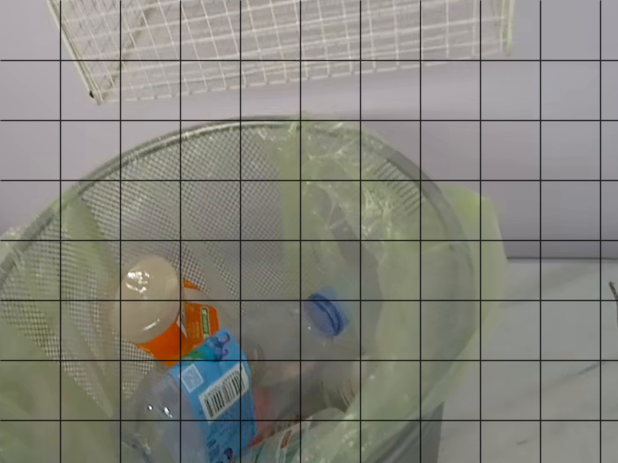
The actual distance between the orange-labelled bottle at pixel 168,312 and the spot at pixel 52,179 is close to 39 cm.
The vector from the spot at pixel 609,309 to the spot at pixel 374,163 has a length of 36 cm.
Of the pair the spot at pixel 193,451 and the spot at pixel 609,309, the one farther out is the spot at pixel 609,309.
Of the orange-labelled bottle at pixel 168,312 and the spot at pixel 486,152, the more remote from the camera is the spot at pixel 486,152.
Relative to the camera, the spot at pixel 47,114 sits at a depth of 61 cm.
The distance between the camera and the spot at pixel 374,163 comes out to 35 cm.
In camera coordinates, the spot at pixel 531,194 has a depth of 62 cm.
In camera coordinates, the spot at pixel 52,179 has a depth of 68 cm.
